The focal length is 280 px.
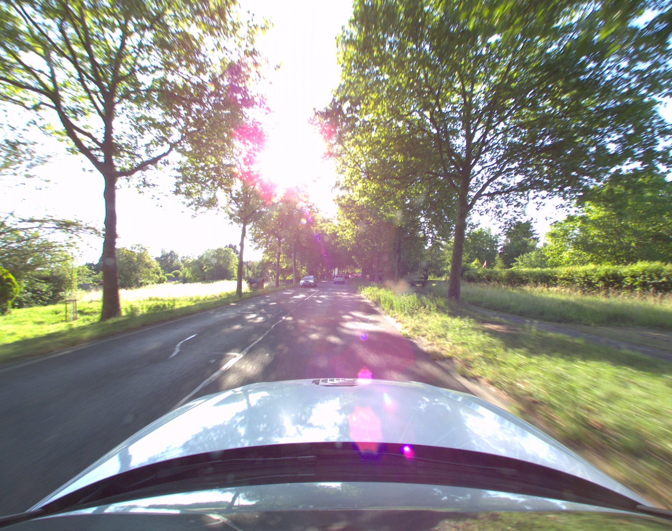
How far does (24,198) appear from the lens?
1125 cm

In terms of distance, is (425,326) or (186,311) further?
(186,311)

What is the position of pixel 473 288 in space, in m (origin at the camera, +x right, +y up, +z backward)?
(14.36, -2.37, -29.45)

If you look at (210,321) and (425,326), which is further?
(210,321)

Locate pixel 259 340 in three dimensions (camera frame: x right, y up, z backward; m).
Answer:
(-1.79, -1.72, -6.42)

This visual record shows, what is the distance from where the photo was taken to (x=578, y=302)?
16.8 m

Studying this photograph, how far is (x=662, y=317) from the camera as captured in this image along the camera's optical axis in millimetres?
12888

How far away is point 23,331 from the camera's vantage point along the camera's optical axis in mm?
14006

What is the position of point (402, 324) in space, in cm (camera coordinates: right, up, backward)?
(195, -171, -817)

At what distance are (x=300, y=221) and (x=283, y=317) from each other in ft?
79.0

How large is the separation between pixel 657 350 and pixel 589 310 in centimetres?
697

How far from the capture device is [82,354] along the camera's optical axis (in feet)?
17.4

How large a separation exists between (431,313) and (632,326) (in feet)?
37.8

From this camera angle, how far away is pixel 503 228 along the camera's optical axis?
16.8 metres

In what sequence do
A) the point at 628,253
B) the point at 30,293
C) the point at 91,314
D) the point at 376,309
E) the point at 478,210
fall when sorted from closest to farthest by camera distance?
the point at 376,309, the point at 478,210, the point at 91,314, the point at 628,253, the point at 30,293

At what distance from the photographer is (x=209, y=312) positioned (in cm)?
1167

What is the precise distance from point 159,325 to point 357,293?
16075 millimetres

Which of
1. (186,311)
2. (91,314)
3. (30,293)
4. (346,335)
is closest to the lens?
(346,335)

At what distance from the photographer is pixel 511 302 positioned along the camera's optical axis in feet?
67.5

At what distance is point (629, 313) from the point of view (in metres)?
14.1

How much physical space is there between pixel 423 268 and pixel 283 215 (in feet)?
107

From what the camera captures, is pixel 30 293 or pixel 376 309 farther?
pixel 30 293

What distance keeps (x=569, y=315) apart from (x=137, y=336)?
62.0 feet
